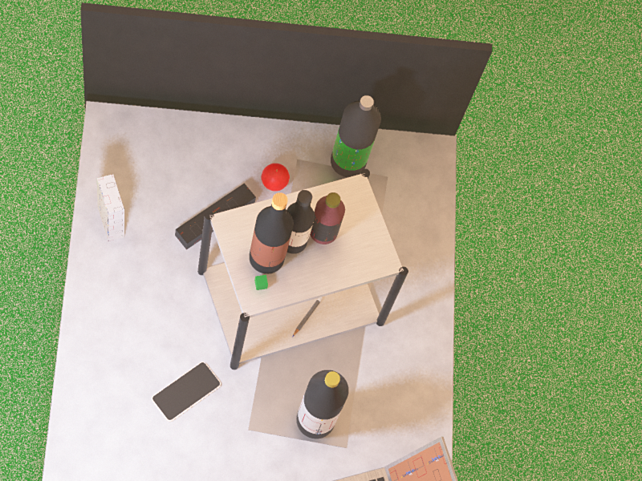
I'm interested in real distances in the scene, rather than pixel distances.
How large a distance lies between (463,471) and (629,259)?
2.768 feet

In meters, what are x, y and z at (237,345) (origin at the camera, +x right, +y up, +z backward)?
(-0.180, -0.229, -3.407)

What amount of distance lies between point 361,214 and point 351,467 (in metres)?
0.578

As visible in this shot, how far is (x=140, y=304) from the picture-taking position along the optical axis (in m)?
3.598

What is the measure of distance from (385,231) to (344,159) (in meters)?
0.376

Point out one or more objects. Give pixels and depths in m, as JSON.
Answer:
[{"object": "box", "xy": [229, 201], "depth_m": 3.679}]

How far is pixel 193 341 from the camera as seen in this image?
11.739ft

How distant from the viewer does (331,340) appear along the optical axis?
361.6cm

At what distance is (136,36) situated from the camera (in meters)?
3.561

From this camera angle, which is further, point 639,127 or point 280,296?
point 639,127

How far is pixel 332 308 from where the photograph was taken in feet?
11.915

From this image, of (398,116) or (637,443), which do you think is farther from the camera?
(637,443)

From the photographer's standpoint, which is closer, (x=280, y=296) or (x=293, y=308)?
(x=280, y=296)

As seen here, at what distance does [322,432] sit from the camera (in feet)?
11.404

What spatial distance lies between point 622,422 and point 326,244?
4.868 feet

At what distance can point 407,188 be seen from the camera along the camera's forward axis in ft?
12.438

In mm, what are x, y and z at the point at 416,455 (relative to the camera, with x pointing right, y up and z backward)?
(208, -472, -3436)

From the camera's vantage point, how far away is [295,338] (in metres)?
3.592
